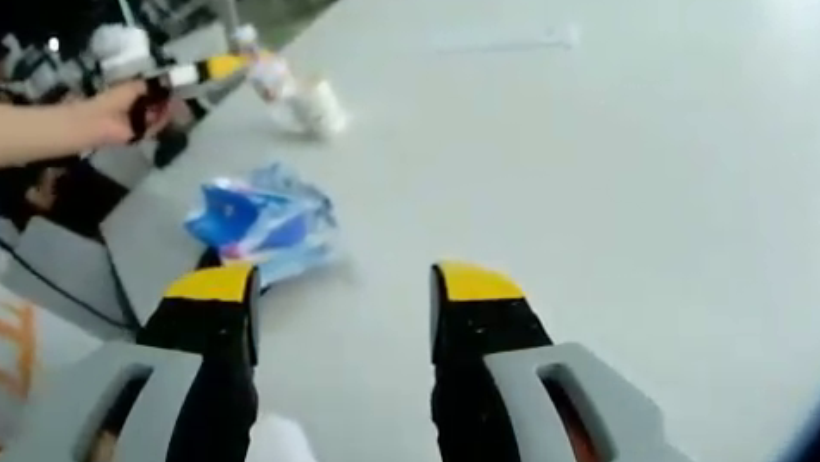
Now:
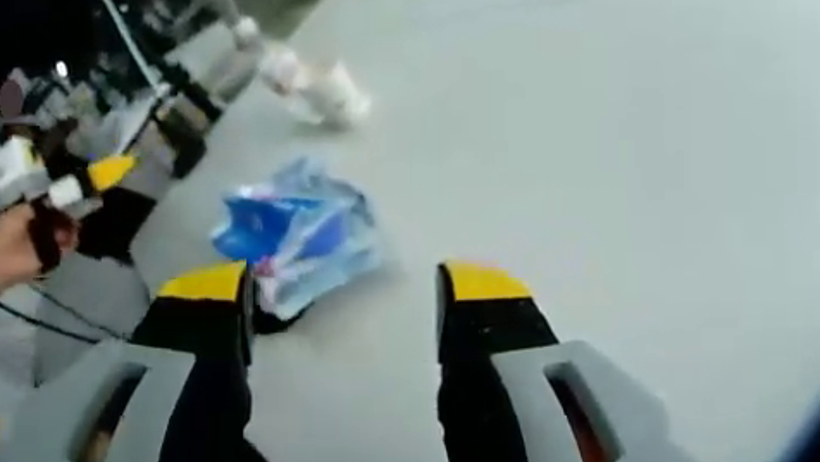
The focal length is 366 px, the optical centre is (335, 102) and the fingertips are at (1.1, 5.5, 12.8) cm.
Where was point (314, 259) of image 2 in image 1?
[275, 249]
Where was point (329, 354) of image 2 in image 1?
[280, 336]
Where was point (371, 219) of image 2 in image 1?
[333, 221]
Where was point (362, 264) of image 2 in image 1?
[318, 258]
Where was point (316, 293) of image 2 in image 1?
[271, 279]
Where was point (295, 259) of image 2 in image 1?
[259, 246]
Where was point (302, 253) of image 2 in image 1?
[266, 242]
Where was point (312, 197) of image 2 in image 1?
[283, 195]
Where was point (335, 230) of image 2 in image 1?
[298, 226]
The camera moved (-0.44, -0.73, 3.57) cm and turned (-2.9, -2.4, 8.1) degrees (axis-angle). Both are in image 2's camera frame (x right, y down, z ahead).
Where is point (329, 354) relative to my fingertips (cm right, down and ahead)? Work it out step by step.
In image 1: (280, 336)
Lens distortion: too large to triangulate
Depth ≈ 24.3 cm
Right of the camera ≈ -0.4 cm
Down from the camera ≈ 20.3 cm
Offset = (right, down, depth) - fingertips = (-0.4, 20.3, 24.3) - (1.1, 5.5, 12.8) = (-1.5, 14.8, 11.5) cm
Is that point where the fingertips would close? no
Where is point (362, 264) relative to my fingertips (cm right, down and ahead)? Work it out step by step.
In image 1: (318, 258)
Lens distortion: small
Corrected for the turn = (318, 258) rotated by (2.9, 2.4, -8.1) degrees = (354, 236)
Disparity in y = 236 - 264 = -28 px
Pixels from centre = 236 - 102 = 134 px
Depth = (focal length · move down - pixels from centre · move ahead) / disparity = (366 · (-0.73) - 134 · 3.57) / (-28) = (-267.18 - 478.38) / (-28) = -745.56 / (-28) = 26.6 cm
Right of the camera ≈ 2.2 cm
Down from the camera ≈ 12.8 cm
Offset = (right, down, depth) - fingertips = (2.2, 12.8, 26.6) - (1.1, 5.5, 12.8) = (1.1, 7.3, 13.8) cm
Is that point where the fingertips would close? no
